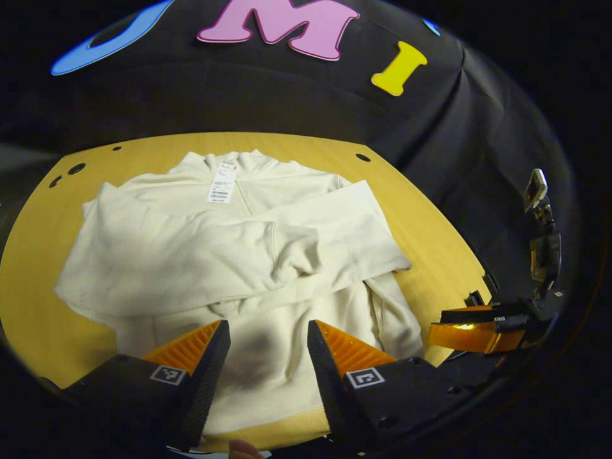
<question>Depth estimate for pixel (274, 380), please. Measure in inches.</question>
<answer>Maybe 5.5 inches.</answer>
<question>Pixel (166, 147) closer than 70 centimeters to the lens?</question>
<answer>yes</answer>
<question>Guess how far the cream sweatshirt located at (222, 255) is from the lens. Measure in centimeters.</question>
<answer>18.6 centimeters from the camera.</answer>
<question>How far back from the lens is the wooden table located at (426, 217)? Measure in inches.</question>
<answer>Around 18.7 inches.</answer>
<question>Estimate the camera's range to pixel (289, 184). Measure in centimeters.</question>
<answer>The camera is 37.0 centimeters from pixel (289, 184).</answer>
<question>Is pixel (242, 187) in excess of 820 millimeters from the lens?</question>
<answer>no</answer>
